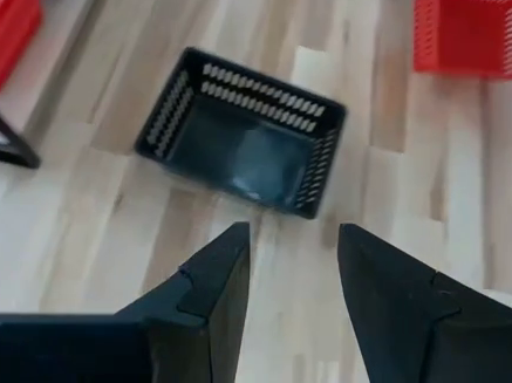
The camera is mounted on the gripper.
The black basket @ 241,131, left of the hand or right of it?
Answer:
Left
Along the gripper's forward direction, how far do the fingertips have left to the black basket @ 241,131?
Answer:
Approximately 27.9 cm
